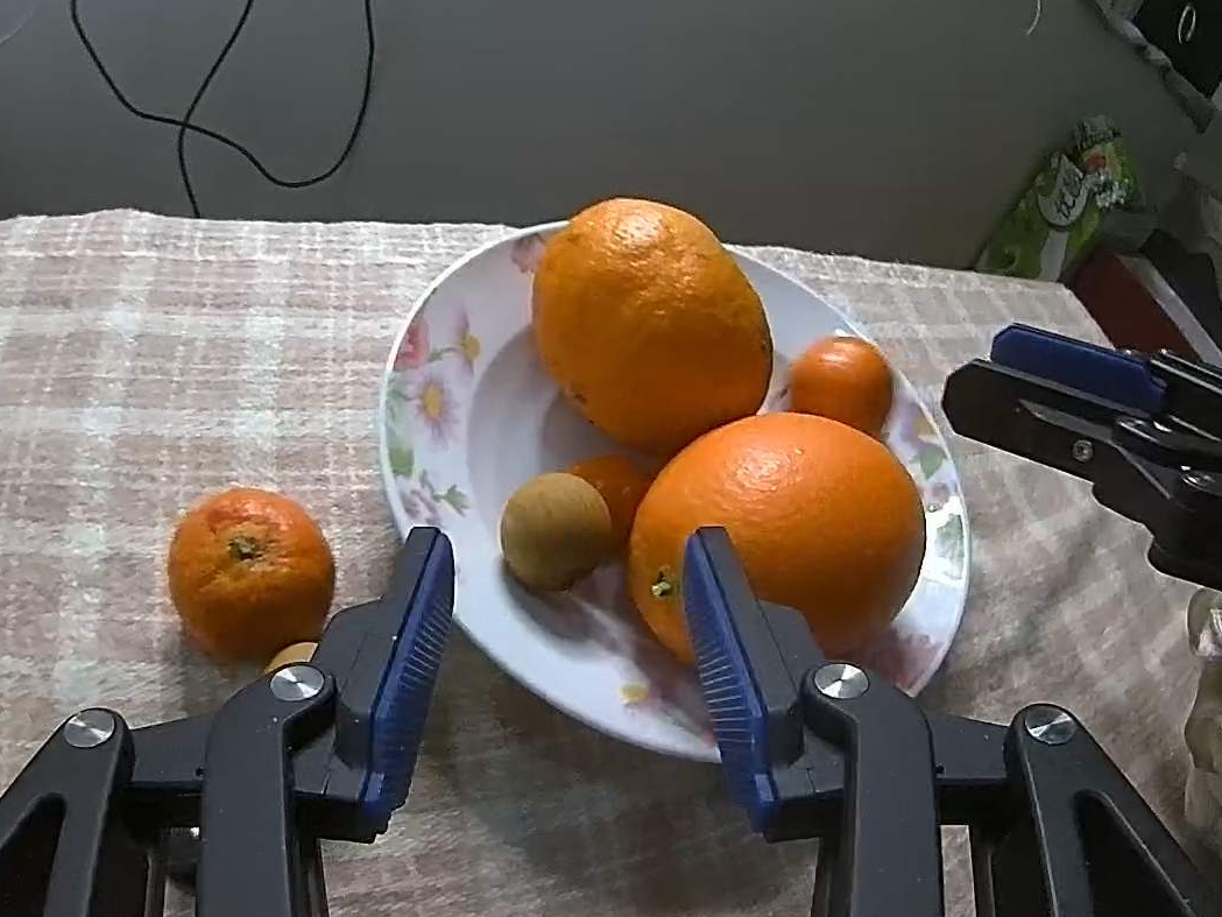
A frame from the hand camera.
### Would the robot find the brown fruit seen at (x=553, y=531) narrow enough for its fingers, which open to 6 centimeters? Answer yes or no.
yes

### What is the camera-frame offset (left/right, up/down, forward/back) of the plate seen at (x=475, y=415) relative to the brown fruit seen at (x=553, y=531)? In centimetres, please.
left by 2.2 / up by 2.4 / forward by 3.5

